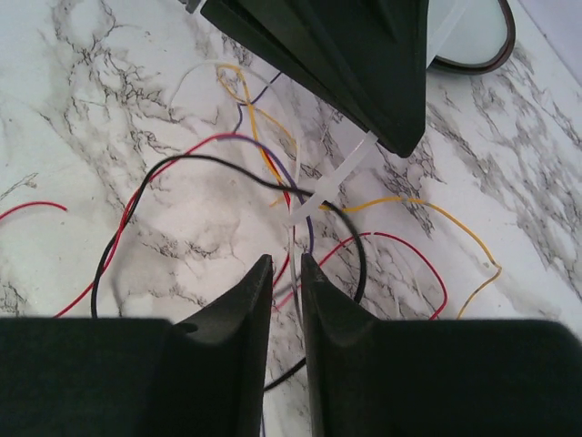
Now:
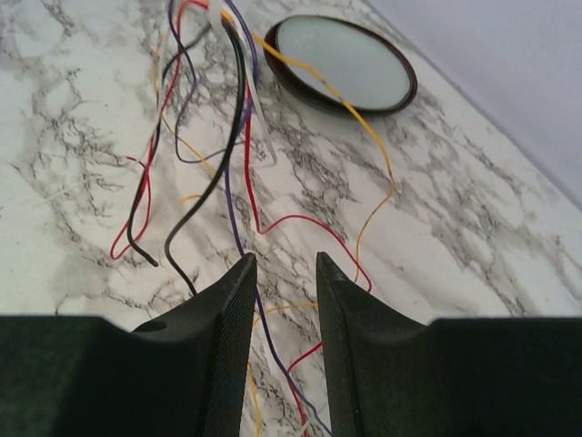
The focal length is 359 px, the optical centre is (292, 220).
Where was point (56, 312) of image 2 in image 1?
[120, 314]
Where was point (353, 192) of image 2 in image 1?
[438, 169]
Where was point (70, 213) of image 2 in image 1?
[121, 184]
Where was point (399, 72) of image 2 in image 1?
[497, 16]
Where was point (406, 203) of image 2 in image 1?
[492, 186]
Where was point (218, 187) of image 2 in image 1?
[291, 156]
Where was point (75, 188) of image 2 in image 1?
[123, 149]
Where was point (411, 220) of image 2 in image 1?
[497, 207]
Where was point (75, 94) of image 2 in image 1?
[108, 13]
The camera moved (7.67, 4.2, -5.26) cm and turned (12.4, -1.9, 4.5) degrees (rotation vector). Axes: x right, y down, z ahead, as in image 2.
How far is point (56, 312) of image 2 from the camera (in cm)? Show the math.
Match in image 1: (120, 314)
Lens distortion: small
With the camera's turn undone = (120, 314) rotated by (-12.4, 1.9, -4.5) degrees = (131, 415)
Disparity in y = 415 − 312 = 103 px
Pixels from centre = 415 − 220 = 195 px
Depth = (focal length × move down − pixels from centre × move ahead) ÷ disparity = (359 × 4.2 − 195 × (-5.26)) ÷ 103 = (1507.8 − (-1025.7)) ÷ 103 = 2533.5 ÷ 103 = 24.6 cm
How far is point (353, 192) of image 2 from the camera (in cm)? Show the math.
Match in image 1: (438, 169)
Lens distortion: small
With the camera's turn undone = (438, 169) rotated by (-12.4, 1.9, -4.5) degrees = (449, 235)
Disparity in x = 449 − 353 = 96 px
Pixels from centre = 449 − 292 = 157 px
Depth = (focal length × move right − pixels from centre × move ahead) ÷ disparity = (359 × 7.67 − 157 × (-5.26)) ÷ 96 = (2753.53 − (-825.82)) ÷ 96 = 3579.35 ÷ 96 = 37.3 cm
